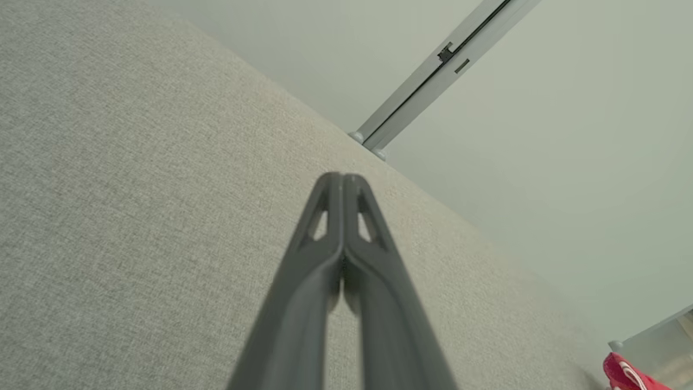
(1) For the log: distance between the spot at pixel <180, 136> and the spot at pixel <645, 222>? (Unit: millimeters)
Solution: 1134 mm.
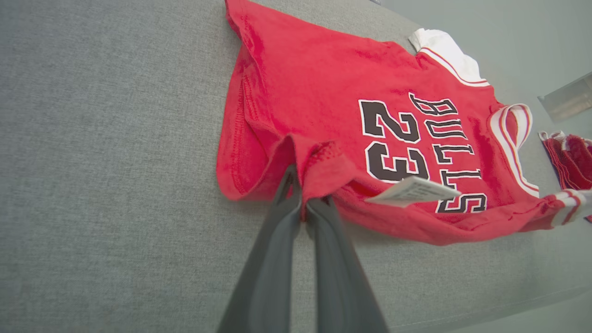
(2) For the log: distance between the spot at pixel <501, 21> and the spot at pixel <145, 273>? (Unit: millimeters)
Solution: 1121 mm.
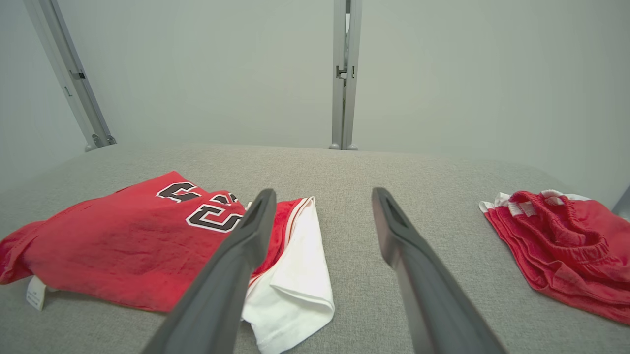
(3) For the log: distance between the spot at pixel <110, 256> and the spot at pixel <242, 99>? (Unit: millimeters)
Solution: 729 mm.
